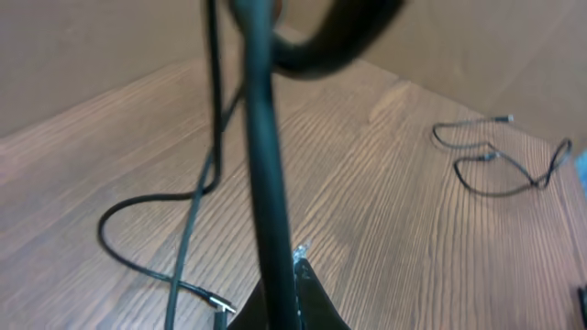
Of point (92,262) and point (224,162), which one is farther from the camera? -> point (224,162)
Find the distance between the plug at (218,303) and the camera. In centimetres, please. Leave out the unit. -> 29.7
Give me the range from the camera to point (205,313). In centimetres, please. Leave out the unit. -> 28.9
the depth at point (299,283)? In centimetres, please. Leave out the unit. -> 7.2
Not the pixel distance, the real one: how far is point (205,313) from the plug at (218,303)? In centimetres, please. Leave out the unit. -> 1.4
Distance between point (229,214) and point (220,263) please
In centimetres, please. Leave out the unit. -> 6.6
